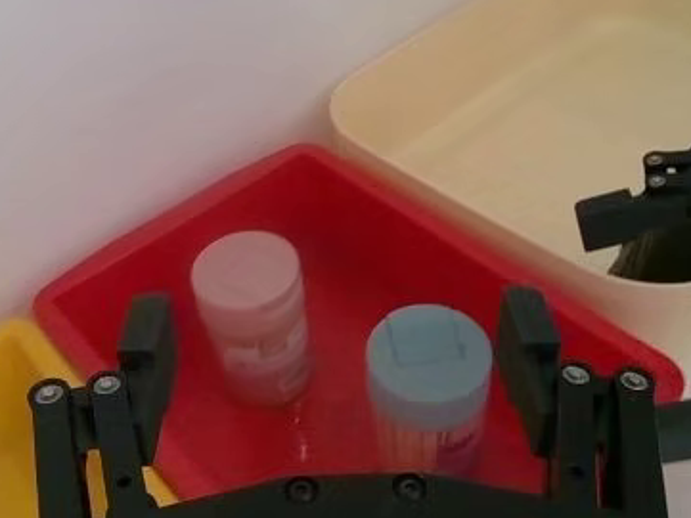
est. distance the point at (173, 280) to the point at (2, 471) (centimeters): 12.3
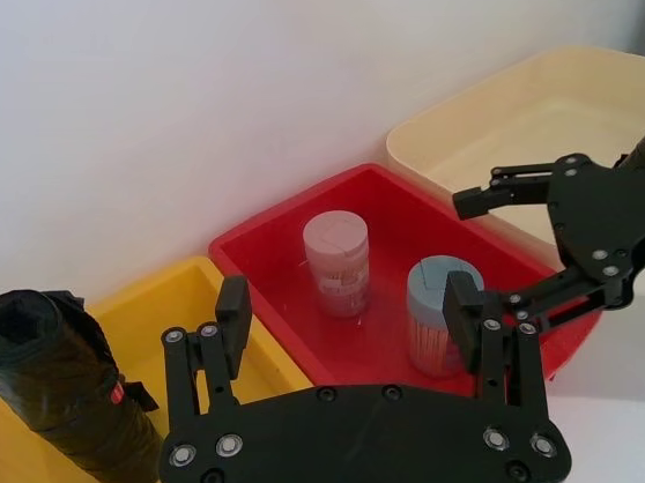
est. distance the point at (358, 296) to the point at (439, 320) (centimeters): 9.4
